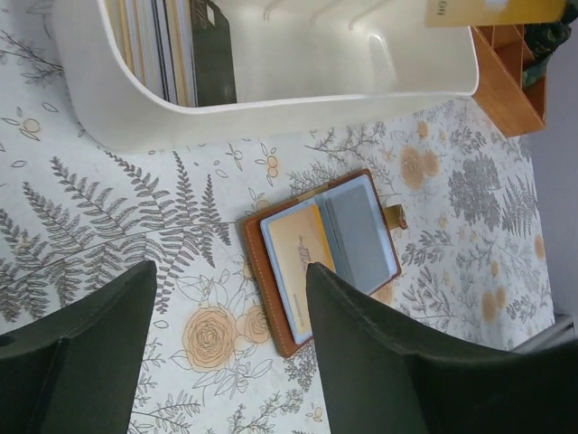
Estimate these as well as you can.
Operator: Of the two sideways gaps around the white tray located at (151, 117), is the gap to the left border the smaller one?
Robot: yes
Operator: If the grey-blue card located at (358, 237) slid a bit leftward in the camera's view, would the room between it and the gripper become smaller or larger?
Robot: smaller
